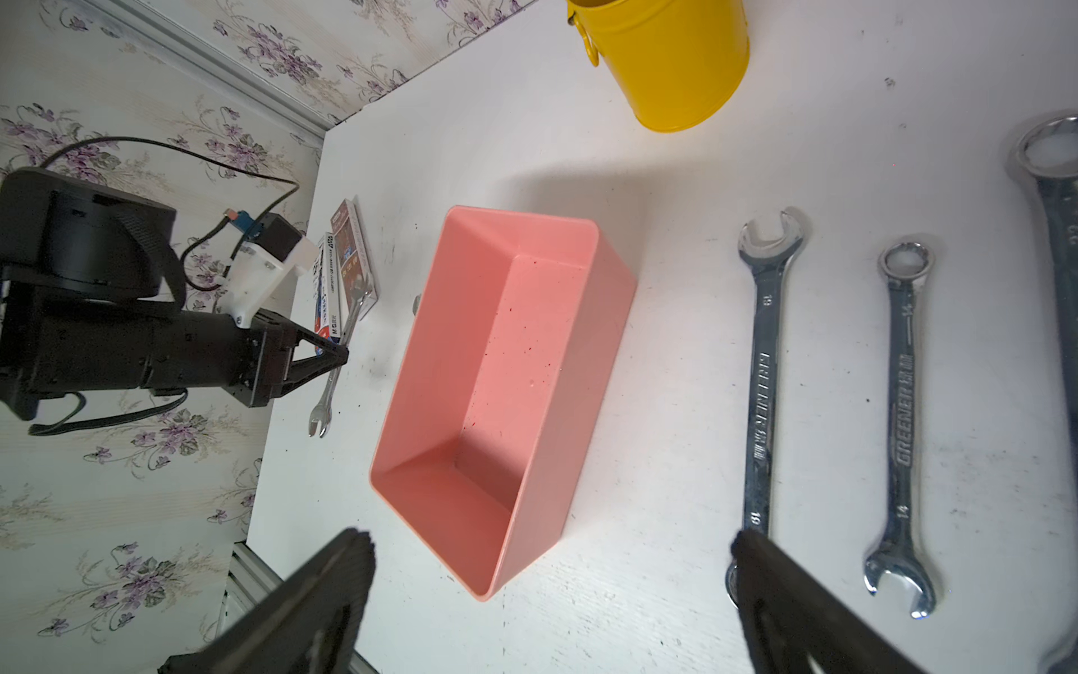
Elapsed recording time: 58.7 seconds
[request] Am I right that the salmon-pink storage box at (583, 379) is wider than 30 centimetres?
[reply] no
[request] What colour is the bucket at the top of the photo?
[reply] Yellow
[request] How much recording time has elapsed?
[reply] The elapsed recording time is 58.7 seconds.
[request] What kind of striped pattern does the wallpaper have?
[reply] It's floral, not striped.
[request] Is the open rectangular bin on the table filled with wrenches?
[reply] No, the bin is empty.
